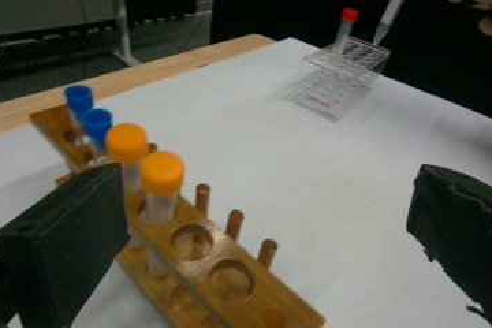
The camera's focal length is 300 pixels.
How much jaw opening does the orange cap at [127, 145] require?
That'd be about 2.0 cm.
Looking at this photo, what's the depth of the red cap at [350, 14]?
It's 42.8 cm away.
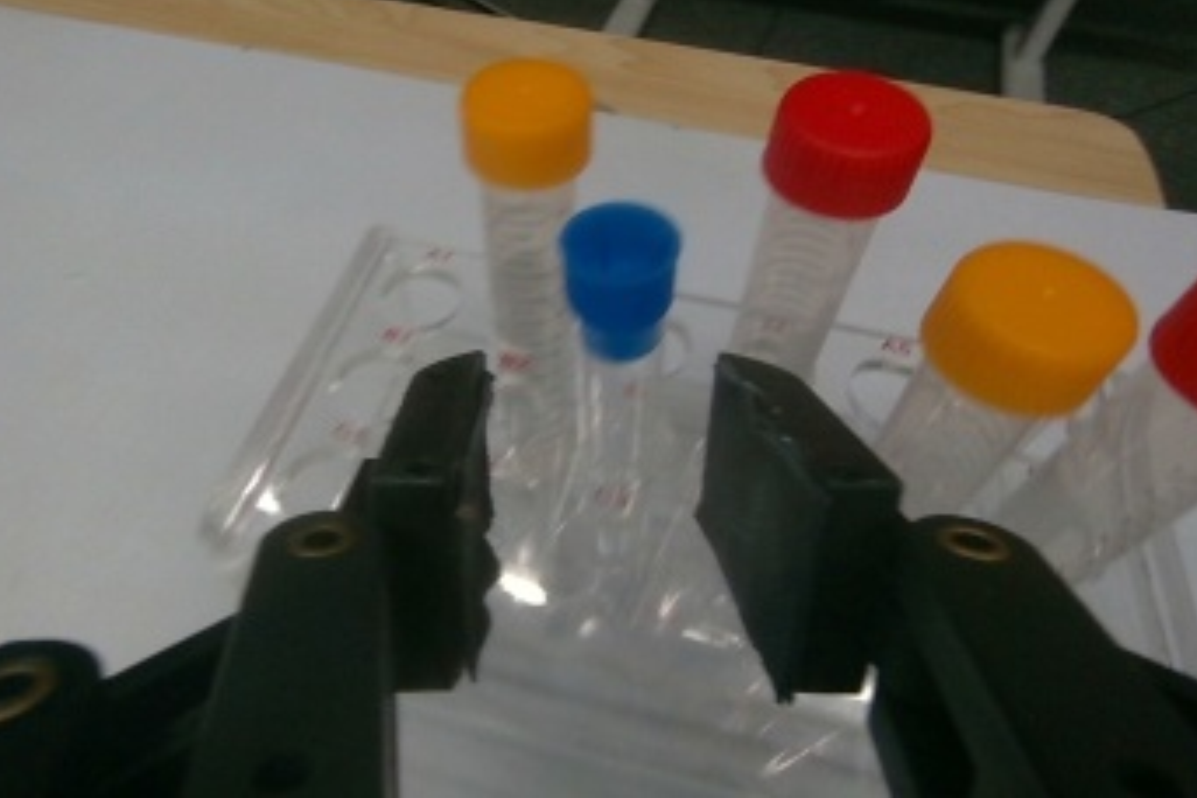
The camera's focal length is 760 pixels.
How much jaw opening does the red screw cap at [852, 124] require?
That'd be about 2.0 cm.
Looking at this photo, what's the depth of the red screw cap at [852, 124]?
It's 10.2 cm away.
